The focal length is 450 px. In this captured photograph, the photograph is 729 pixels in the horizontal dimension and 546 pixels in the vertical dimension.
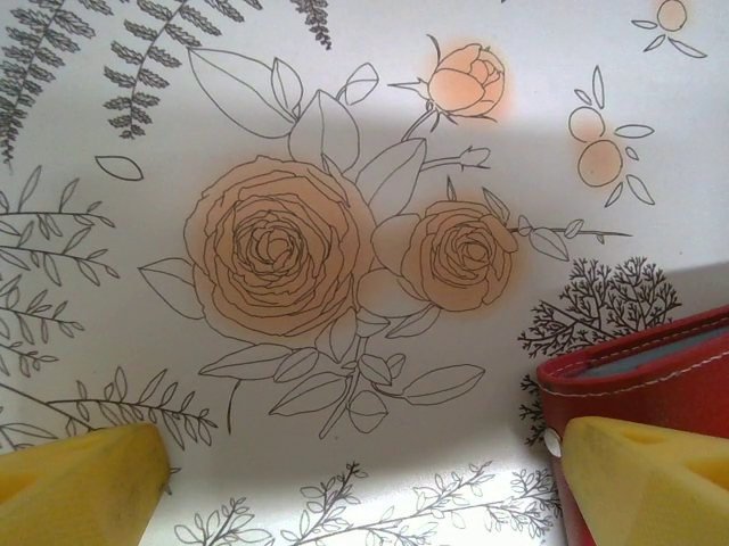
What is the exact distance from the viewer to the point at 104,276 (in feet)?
0.29

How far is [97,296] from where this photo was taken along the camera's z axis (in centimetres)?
9.0

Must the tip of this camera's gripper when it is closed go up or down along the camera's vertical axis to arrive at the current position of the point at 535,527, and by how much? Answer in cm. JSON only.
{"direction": "down", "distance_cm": 3.0}

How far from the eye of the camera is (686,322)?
0.11 m

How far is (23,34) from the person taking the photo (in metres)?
0.09

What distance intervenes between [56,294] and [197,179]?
0.119 ft

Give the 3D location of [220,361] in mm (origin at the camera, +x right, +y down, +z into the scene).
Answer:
(-32, 19, 95)

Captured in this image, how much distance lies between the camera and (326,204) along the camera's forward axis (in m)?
0.10

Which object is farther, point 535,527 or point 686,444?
point 535,527

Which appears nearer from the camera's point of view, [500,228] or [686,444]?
[686,444]

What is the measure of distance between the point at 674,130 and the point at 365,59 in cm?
8.2

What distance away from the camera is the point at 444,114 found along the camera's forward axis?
0.10 meters

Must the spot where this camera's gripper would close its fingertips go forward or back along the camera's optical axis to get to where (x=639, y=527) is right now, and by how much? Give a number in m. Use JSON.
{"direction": "back", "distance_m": 0.018}

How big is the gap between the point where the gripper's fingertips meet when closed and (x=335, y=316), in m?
0.03

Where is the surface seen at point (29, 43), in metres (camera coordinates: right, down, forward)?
(-0.066, -0.045, 0.085)

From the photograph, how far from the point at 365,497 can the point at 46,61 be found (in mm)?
114

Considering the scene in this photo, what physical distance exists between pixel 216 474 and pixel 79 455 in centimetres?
3.4

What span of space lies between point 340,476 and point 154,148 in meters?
0.08

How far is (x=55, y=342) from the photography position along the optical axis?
0.291ft

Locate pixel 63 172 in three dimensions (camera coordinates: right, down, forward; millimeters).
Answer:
(-61, -20, 88)

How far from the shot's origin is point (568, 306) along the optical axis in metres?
0.11

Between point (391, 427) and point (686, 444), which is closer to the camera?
point (686, 444)

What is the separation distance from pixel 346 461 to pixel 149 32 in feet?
0.33

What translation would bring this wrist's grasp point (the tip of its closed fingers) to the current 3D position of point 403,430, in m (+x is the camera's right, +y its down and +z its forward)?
(0.006, 0.002, 0.010)

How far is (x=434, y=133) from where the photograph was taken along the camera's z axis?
101 millimetres
